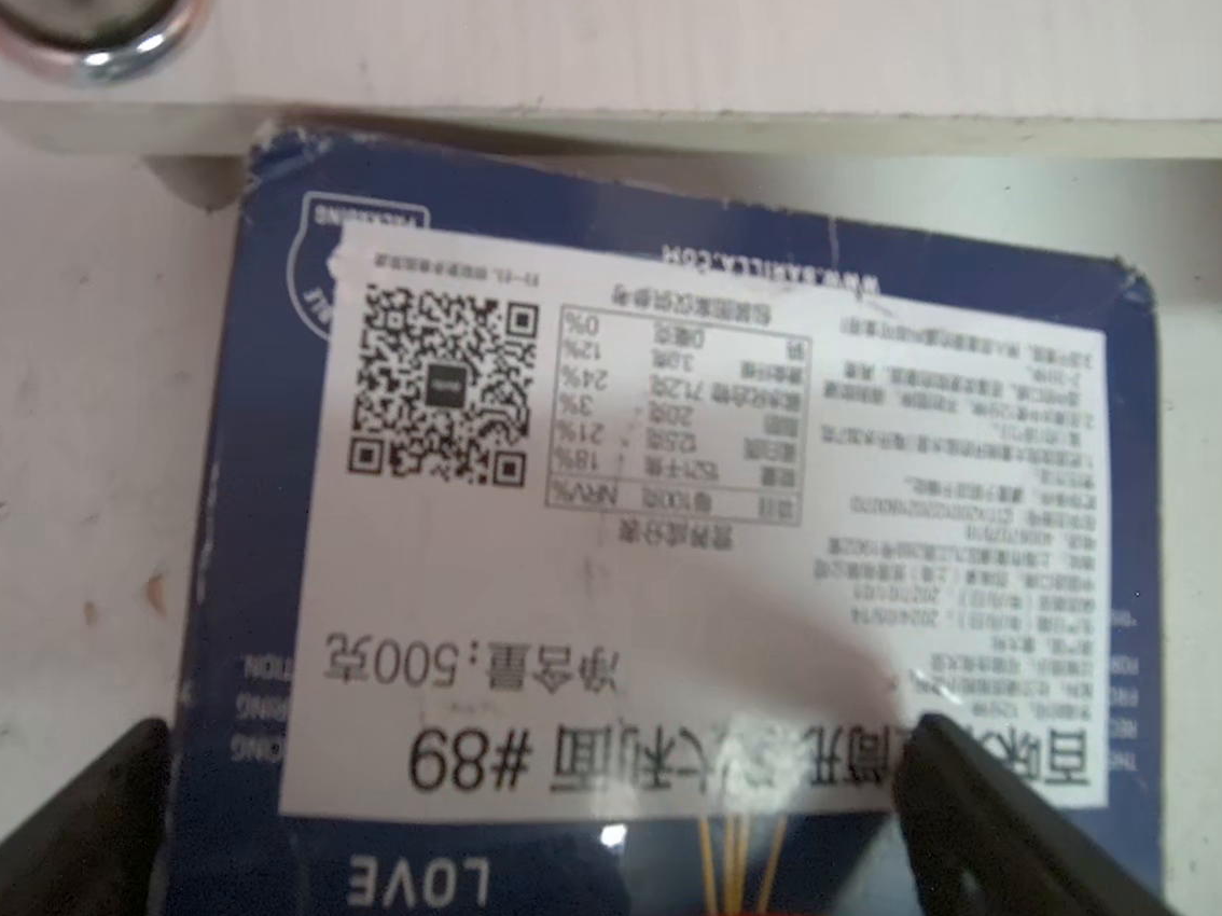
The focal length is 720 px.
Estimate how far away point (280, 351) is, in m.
0.09
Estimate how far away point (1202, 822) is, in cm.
18.4
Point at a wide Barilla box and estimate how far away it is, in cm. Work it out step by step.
Location: (675, 489)
Edge pixels: (194, 563), (1160, 674)
Size in pixels = √((1160 - 194)² + (674 - 563)²) = 972 px
Real size ≈ 13.3 cm
Depth = focal length × real size / size in pixels = 720 × 13.3 / 972 = 9.9 cm
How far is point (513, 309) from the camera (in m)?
0.09
